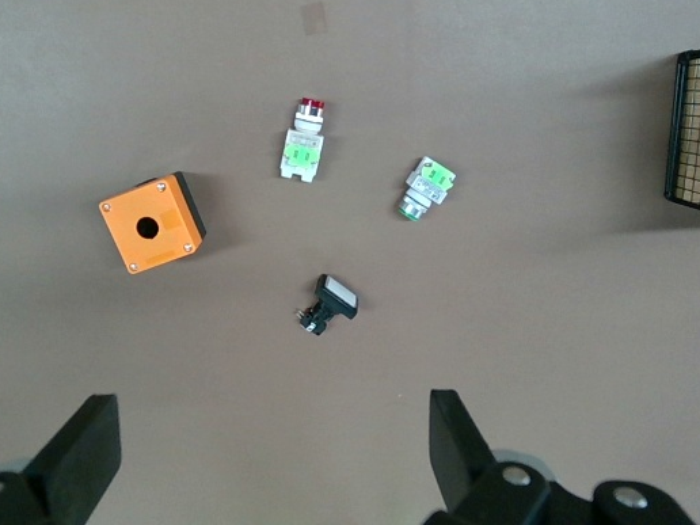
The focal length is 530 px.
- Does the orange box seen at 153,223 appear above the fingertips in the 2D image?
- Yes.
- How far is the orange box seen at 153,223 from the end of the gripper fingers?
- Around 0.387 meters.
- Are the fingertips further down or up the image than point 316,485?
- Up.
